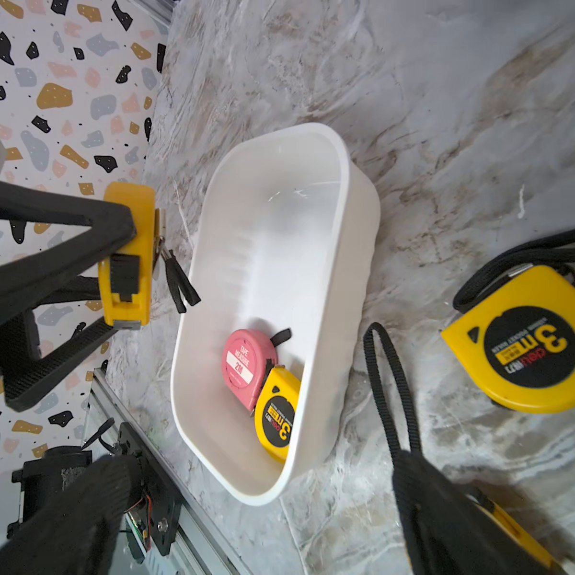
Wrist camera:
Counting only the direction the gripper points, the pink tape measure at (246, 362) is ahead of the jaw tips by 17.1 cm.
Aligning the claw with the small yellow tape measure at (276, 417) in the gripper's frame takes 1.0 cm right and 11.0 cm down.
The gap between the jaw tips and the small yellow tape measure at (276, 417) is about 16.3 cm.
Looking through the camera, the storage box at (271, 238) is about 32.6 cm away.
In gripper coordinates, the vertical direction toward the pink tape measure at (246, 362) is down.
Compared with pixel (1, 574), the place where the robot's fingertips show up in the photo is higher.
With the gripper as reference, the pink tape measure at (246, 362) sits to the left.
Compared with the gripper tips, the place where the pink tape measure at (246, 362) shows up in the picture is higher.
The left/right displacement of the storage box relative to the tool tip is 0.8 cm right.
